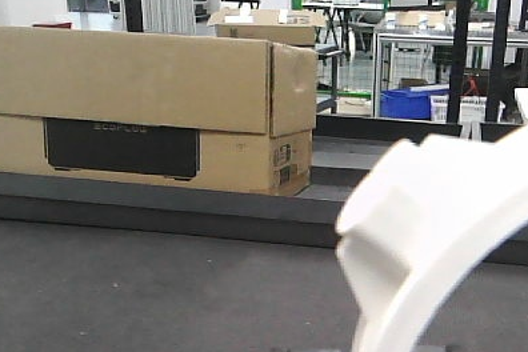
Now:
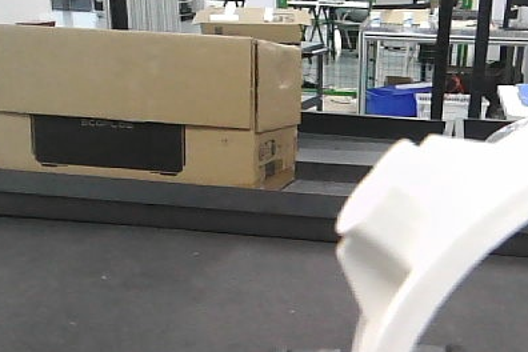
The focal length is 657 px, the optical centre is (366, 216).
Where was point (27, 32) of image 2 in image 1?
[40, 34]
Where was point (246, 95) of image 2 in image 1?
[261, 99]
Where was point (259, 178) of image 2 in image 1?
[273, 183]
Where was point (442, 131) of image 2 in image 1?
[456, 134]
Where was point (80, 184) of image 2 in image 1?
[92, 189]
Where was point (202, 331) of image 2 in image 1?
[214, 343]
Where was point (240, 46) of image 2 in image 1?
[255, 48]
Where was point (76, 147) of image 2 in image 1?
[89, 151]
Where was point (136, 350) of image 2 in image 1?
out of view
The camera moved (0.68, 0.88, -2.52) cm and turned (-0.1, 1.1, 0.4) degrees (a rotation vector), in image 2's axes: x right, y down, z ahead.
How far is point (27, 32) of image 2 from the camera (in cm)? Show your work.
Match in image 1: (40, 34)
Lens distortion: small
With the camera's turn undone = (40, 34) rotated by (0.1, -1.1, -0.4) degrees = (23, 33)
Parallax in x = 23 - 27 = -4 px, too small to triangulate
Depth: about 97.5 cm
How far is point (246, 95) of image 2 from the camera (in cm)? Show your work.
Match in image 1: (261, 99)
Lens distortion: small
With the camera's turn undone = (261, 99) rotated by (0.1, -1.1, -0.4) degrees = (247, 98)
Parallax in y = 98 - 95 = 3 px, too small to triangulate
Depth: about 96.3 cm
